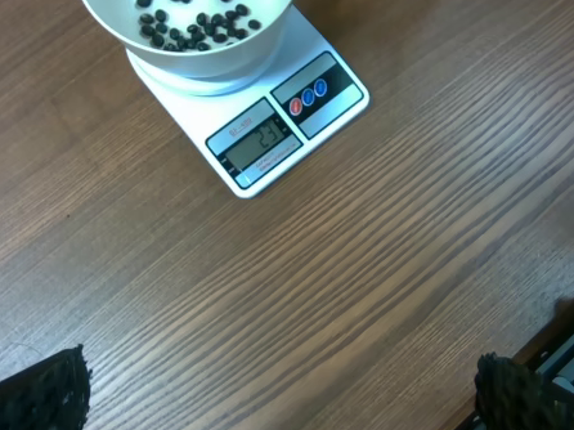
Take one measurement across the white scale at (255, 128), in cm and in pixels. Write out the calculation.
Real size ≈ 15.0 cm
Opposite edges: (184, 130), (313, 27)
Apparent size = √((313 - 184)² + (130 - 27)²) = 165 px
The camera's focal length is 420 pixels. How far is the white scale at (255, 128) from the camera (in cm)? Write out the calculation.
Depth = focal length · real size / apparent size = 420 · 15.0 / 165 = 38.2 cm
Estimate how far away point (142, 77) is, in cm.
36.9
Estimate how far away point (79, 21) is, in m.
0.40
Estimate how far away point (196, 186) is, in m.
0.37
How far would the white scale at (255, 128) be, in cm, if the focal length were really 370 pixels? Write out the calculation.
Depth = focal length · real size / apparent size = 370 · 15.0 / 165 = 33.6 cm
